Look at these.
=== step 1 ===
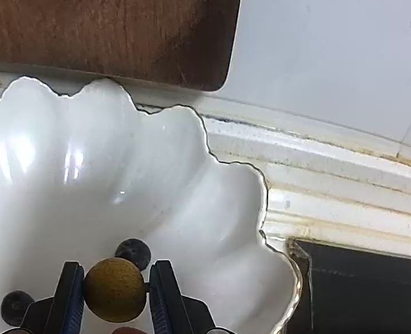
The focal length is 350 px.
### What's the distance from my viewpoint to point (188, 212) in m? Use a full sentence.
Point (188, 212) sits 0.224 m from the camera.

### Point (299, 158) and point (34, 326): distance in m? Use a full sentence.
As the crow flies, point (299, 158) to point (34, 326) is 0.225 m.

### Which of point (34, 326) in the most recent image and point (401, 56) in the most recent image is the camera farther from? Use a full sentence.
Depth comparison of point (34, 326) in the most recent image and point (401, 56) in the most recent image: the farther is point (401, 56) in the most recent image.

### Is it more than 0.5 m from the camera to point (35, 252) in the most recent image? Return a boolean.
false

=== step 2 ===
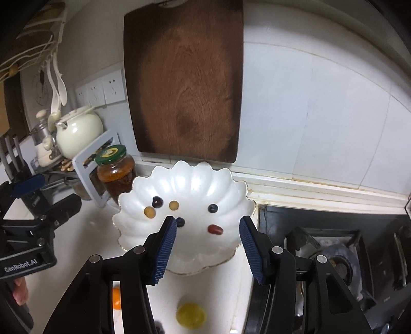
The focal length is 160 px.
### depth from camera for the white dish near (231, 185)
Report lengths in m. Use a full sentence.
The distance from the camera to the white dish near (231, 185) is 0.362 m.

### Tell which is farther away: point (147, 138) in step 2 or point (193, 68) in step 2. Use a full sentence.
Measured from the camera, the farther of point (147, 138) in step 2 and point (193, 68) in step 2 is point (147, 138) in step 2.

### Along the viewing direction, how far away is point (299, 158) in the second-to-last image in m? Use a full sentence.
Point (299, 158) in the second-to-last image has a depth from the camera of 0.263 m.

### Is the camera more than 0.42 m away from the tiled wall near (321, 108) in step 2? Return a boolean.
false

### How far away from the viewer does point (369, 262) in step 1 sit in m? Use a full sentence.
Point (369, 262) in step 1 lies at roughly 0.247 m from the camera.

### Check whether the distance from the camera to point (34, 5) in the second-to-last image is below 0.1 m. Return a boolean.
false

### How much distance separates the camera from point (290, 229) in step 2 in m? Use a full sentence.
The estimated depth of point (290, 229) in step 2 from the camera is 0.306 m.

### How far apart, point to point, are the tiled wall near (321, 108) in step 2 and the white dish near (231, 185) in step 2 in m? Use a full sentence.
Taking depth into account, the tiled wall near (321, 108) in step 2 and the white dish near (231, 185) in step 2 are 0.273 m apart.

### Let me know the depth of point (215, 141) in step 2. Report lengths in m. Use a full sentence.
The depth of point (215, 141) in step 2 is 0.331 m.

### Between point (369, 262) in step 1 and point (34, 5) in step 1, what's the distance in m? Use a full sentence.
The estimated distance from point (34, 5) in step 1 to point (369, 262) in step 1 is 0.289 m.

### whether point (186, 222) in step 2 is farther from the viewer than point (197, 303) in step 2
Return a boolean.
true

